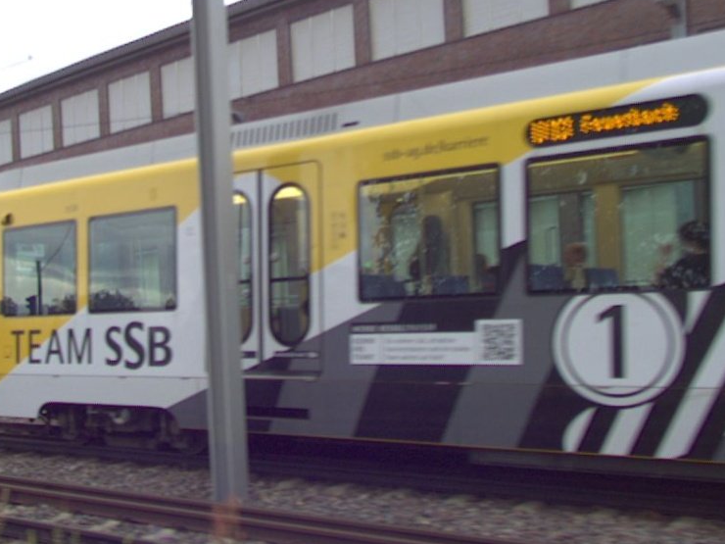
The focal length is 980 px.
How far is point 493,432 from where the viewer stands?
8.90m

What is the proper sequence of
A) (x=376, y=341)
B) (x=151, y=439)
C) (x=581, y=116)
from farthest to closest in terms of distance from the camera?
1. (x=151, y=439)
2. (x=376, y=341)
3. (x=581, y=116)

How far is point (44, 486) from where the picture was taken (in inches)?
419

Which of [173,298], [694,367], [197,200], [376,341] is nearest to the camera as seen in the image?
[694,367]

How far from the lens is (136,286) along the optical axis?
12.5 metres

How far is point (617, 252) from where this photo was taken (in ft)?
36.0

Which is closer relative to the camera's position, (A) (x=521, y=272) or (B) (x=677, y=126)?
(B) (x=677, y=126)

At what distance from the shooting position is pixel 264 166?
1034cm

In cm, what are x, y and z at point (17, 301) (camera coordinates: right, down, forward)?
(-472, 38, 1286)

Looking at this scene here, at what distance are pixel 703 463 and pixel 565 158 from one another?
2.61m

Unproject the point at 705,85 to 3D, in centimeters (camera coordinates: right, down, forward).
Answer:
(258, -137, 818)

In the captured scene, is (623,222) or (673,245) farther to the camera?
(623,222)

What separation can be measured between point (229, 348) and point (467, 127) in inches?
120

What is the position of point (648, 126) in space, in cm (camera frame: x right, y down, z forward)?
(222, -111, 836)

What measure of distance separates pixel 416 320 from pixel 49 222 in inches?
210

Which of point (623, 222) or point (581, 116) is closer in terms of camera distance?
point (581, 116)

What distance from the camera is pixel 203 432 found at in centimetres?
1064

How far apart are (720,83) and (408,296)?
3.58 meters

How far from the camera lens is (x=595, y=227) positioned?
11.0 meters

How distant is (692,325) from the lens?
8.07 m

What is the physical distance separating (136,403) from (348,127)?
3.91 meters

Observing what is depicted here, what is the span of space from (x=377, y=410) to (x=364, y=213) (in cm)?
185

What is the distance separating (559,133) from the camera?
28.6 ft
